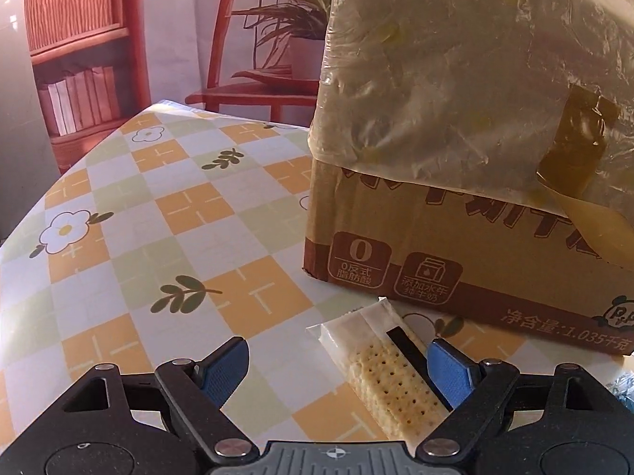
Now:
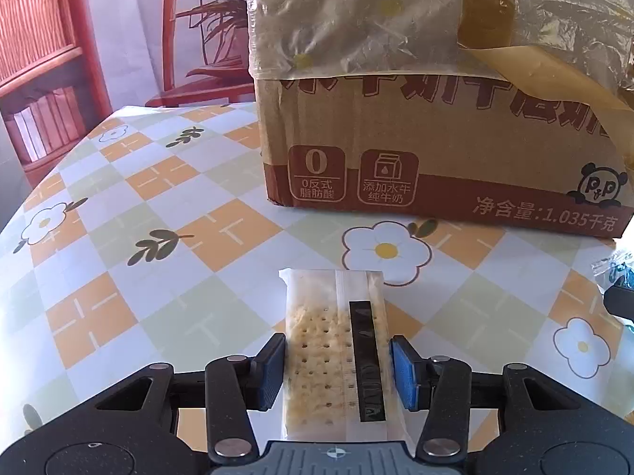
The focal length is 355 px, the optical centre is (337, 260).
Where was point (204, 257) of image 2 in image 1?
[230, 321]
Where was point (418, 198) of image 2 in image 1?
[452, 300]
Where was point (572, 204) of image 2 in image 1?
[594, 326]
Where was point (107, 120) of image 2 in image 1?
[143, 114]
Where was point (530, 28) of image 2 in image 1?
[612, 170]
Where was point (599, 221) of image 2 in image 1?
[614, 342]
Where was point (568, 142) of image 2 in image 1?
[609, 277]
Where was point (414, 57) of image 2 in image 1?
[488, 178]
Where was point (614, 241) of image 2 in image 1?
[623, 357]
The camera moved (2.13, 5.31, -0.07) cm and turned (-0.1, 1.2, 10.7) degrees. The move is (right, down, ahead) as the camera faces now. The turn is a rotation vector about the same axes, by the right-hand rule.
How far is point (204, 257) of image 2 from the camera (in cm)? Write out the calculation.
Same point in image 1: (230, 321)
Lens distortion: too large to triangulate
Depth by eye ≈ 21.6 cm
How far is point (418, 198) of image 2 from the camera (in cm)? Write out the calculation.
Same point in image 1: (452, 300)
Lens distortion: small
With the camera's turn undone = (452, 300) rotated by (0.1, -1.2, -10.7) degrees = (449, 278)
Shift in y = 278 - 198 = 80 px
Pixels from centre = 278 - 260 = 18 px
Depth = (focal length × move down - pixels from centre × move ahead) / shift = (355 × 5.31 - 18 × (-0.07)) / 80 = (1885.05 - (-1.26)) / 80 = 1886.31 / 80 = 23.6 cm
